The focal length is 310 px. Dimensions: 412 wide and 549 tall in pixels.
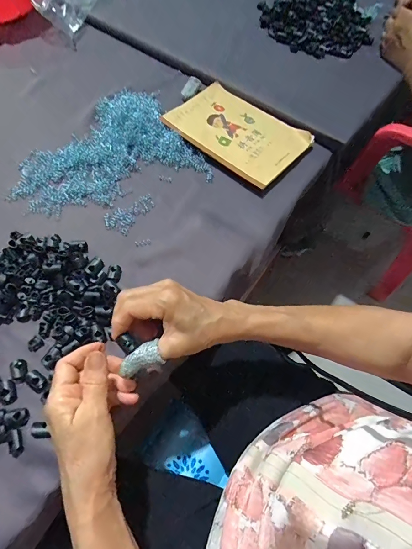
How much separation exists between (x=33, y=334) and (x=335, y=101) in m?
0.807

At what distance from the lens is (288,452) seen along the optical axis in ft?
0.960

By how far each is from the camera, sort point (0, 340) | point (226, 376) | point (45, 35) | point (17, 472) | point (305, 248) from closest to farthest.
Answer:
1. point (17, 472)
2. point (0, 340)
3. point (226, 376)
4. point (45, 35)
5. point (305, 248)

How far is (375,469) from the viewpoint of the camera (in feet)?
0.780

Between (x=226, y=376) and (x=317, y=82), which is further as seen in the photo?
(x=317, y=82)

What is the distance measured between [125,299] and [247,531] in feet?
0.749

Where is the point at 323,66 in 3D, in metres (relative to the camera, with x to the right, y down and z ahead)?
(0.244, -0.432, 0.651)

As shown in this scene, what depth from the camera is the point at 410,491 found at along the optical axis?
20.2 centimetres

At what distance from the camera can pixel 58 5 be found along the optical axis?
1.972 feet

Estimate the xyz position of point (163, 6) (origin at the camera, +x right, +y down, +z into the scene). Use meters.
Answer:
(-0.119, -0.754, 0.881)

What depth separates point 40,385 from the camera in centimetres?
32.4

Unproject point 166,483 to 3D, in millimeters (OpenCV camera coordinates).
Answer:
(-53, 277, 415)

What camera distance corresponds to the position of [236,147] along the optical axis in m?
0.492

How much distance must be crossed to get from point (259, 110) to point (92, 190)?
308 mm

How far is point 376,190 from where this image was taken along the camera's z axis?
68.2 cm

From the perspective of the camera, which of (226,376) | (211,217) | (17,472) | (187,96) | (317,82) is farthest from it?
(317,82)

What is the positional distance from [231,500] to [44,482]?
177 millimetres

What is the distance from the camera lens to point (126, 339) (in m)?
0.307

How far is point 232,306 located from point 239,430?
0.241m

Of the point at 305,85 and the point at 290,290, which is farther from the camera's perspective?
the point at 290,290

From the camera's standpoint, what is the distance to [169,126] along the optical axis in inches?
19.71

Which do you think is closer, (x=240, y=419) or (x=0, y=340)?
(x=0, y=340)

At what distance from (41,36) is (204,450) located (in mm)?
818
